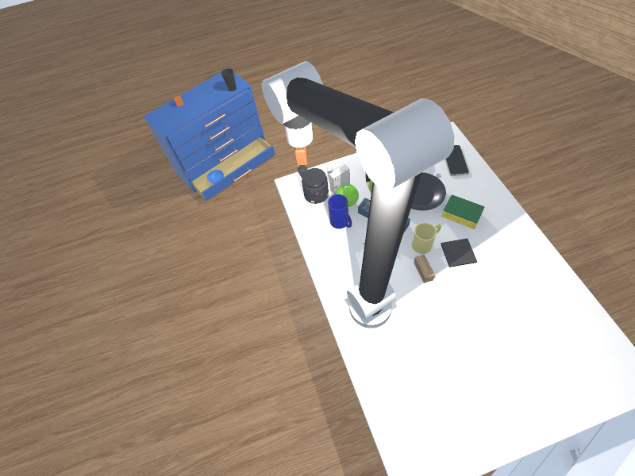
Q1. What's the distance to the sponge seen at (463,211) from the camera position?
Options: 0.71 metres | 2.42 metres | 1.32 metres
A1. 1.32 metres

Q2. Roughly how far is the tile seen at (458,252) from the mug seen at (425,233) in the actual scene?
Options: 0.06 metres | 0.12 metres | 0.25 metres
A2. 0.12 metres

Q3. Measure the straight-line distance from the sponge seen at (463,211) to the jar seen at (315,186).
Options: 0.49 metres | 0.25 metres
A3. 0.49 metres

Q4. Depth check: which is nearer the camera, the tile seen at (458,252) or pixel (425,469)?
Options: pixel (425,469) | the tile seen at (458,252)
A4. pixel (425,469)

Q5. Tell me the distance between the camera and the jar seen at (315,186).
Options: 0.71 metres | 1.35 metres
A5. 1.35 metres

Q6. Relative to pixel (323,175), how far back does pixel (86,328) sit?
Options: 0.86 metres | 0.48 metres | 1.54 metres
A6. 0.86 metres

